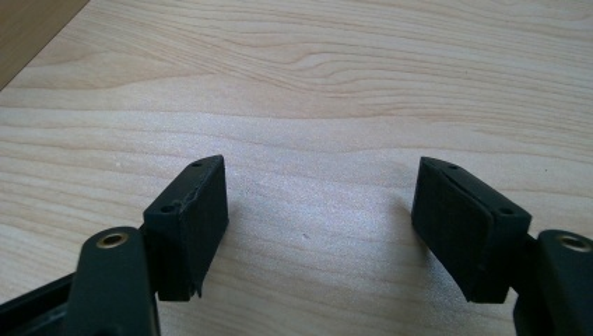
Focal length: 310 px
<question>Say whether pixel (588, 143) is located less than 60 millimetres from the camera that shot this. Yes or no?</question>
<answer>no</answer>
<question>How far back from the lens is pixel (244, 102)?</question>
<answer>130 millimetres</answer>
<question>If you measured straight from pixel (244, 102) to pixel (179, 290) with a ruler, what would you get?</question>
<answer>85 millimetres</answer>
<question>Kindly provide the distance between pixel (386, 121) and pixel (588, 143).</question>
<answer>81 millimetres</answer>
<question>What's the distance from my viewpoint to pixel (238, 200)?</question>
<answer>109 millimetres</answer>
